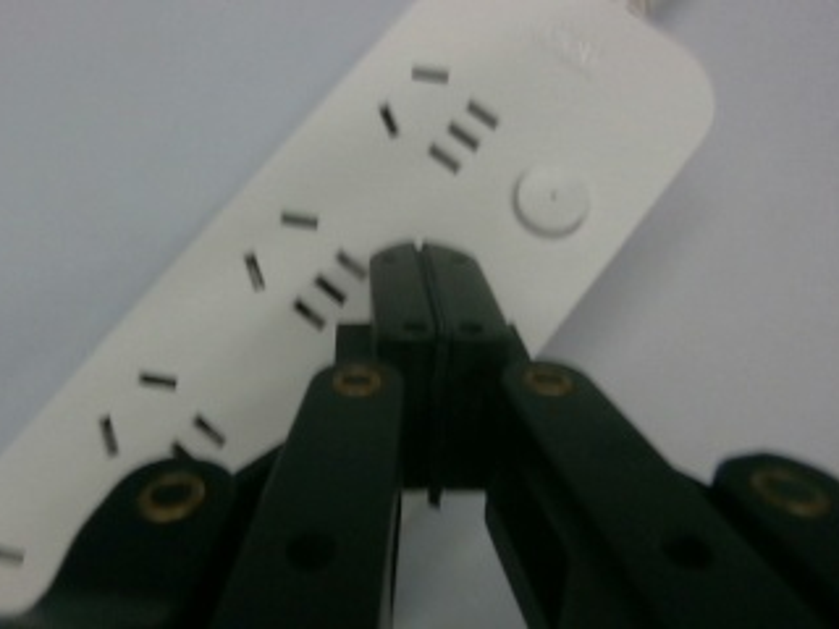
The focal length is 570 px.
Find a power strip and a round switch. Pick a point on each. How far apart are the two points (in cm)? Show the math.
Power strip: pixel (502, 137), depth ~ 11.6 cm
Round switch: pixel (551, 190), depth ~ 11.2 cm
Offset in the image plane ~ 1.5 cm
Depth offset = 11.6 - 11.2 = 0.4 cm
Total distance = sqrt(offset in the image plane**2 + depth offset**2) = sqrt(1.5**2 + 0.4**2) = 1.6 cm
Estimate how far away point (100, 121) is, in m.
0.156
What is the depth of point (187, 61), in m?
0.159
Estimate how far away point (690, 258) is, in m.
0.145
